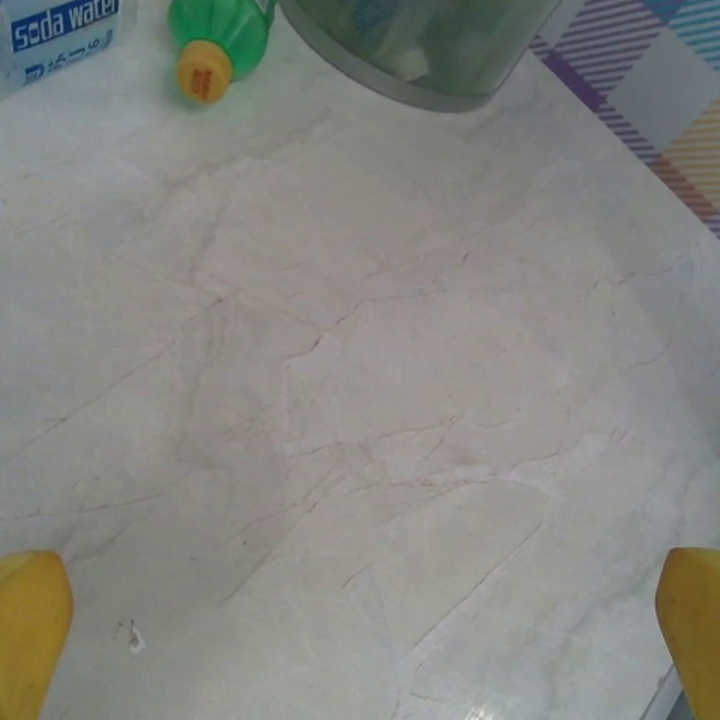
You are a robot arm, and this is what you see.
how far apart the green bottle near (221, 36) and the yellow cap near (204, 71)
Use a full sentence. The vector from the green bottle near (221, 36) to the yellow cap near (204, 71) has a length of 1.1 in.
How wide is the yellow cap from the gripper's point of view? Use a full sentence. The yellow cap measures 1.2 in across.
What distance is the green bottle from the camera at? Use a full sentence. The z-distance from the camera to the green bottle is 13.4 in.
Find the distance between the yellow cap and the camera. Use a full sentence. The yellow cap sits 13.0 in from the camera.
